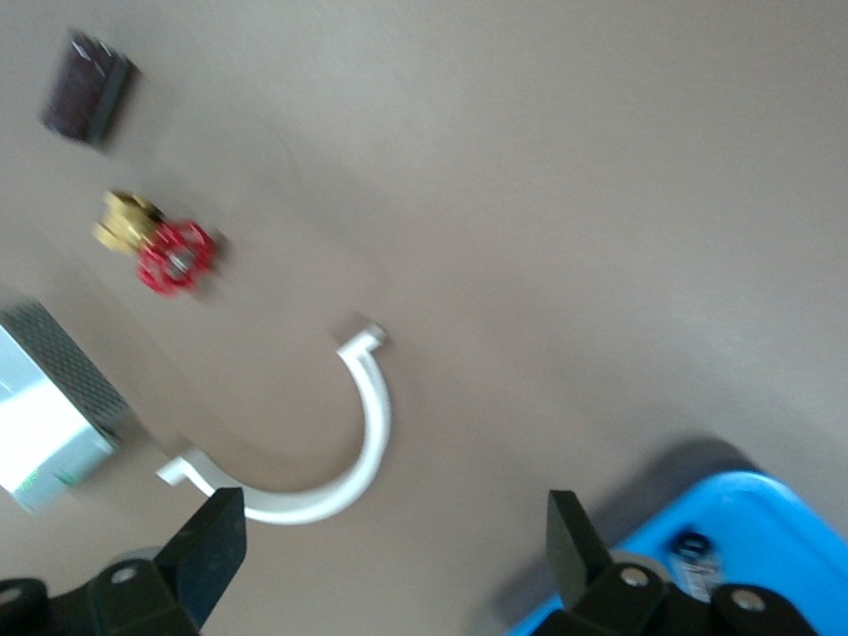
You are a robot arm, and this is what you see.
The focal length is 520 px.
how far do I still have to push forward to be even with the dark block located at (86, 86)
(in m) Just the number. 0.17
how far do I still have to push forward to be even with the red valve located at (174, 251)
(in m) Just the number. 0.16
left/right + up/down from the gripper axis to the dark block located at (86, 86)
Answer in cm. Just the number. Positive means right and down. (-20, -19)
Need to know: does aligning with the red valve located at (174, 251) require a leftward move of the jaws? Yes
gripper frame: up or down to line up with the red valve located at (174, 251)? up
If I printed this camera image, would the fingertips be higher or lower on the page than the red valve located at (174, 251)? Lower
